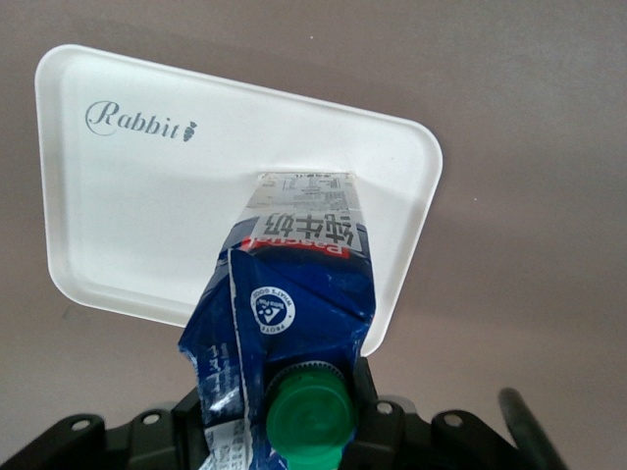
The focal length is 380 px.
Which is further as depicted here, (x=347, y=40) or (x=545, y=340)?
(x=545, y=340)

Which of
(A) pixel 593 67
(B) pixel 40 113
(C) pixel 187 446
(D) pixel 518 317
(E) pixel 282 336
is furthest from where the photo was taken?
(D) pixel 518 317

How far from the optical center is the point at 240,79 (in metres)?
0.277

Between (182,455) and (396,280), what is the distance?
0.839 ft

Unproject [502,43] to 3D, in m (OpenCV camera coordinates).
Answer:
(0.130, -0.131, 0.257)

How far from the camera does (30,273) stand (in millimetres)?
349

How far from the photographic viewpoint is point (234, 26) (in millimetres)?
264

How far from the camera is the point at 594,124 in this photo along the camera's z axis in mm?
272

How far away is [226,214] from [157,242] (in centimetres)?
6.8

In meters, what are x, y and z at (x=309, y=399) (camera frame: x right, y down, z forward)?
(-0.001, 0.053, 0.121)

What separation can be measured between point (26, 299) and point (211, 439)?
1.119ft

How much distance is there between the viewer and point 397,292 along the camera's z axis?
0.326 meters

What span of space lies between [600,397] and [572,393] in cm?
2.6

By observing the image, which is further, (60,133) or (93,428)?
(60,133)

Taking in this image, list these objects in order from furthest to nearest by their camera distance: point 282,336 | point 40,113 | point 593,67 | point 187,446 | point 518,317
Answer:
point 518,317, point 40,113, point 593,67, point 282,336, point 187,446

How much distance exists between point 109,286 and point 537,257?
376 millimetres

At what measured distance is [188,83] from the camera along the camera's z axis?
10.88 inches

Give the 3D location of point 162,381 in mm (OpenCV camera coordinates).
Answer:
(-155, 150, 388)

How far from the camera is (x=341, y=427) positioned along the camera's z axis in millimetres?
122

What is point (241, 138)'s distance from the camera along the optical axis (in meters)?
0.288

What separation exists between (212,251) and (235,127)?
0.107 meters

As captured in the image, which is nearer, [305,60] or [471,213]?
[305,60]

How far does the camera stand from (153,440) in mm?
104
